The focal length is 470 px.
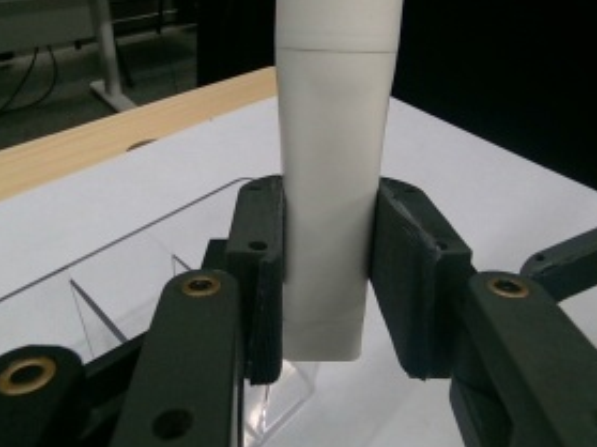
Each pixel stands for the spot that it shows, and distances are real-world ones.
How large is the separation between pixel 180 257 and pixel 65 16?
165.4 cm

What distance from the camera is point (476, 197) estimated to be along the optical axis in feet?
1.284

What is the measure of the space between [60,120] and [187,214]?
1.624 metres

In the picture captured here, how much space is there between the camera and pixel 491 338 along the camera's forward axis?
2.42 inches

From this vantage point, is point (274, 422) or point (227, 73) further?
point (227, 73)

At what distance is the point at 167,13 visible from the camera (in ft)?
7.409

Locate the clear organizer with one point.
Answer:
(43, 311)

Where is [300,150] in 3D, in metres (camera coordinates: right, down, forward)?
(0.000, -0.015, 0.095)

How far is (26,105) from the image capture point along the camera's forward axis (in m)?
1.635

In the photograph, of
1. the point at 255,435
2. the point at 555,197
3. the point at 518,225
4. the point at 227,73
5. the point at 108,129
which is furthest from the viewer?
the point at 227,73

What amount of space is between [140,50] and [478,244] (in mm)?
2038

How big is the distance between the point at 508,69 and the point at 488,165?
0.322m

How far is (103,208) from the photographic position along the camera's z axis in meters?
0.330

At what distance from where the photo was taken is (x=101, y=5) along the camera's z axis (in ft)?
4.871

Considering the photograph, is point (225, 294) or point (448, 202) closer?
point (225, 294)

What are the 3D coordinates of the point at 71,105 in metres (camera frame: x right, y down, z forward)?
(-0.819, -0.426, 1.658)

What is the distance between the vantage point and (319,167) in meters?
0.095

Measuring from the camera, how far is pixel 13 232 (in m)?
0.305
